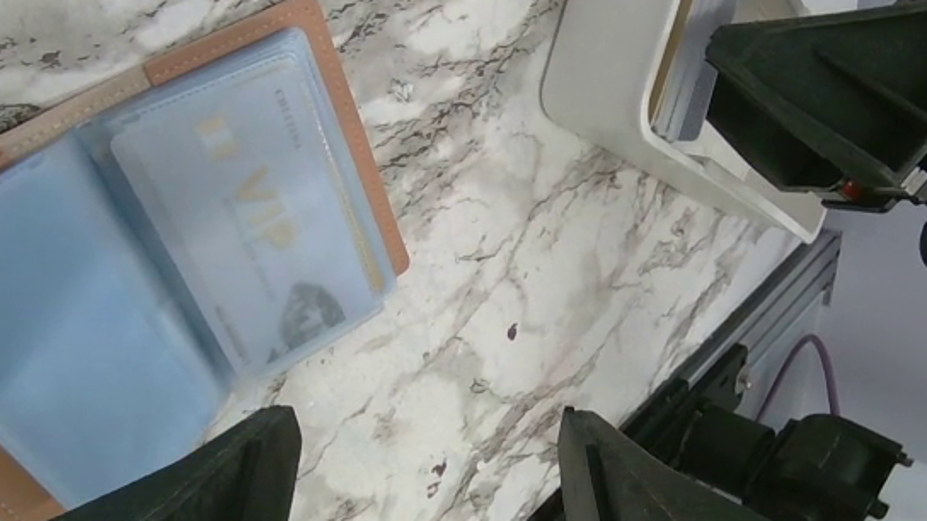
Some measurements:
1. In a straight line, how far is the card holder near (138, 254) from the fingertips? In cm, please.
10.1
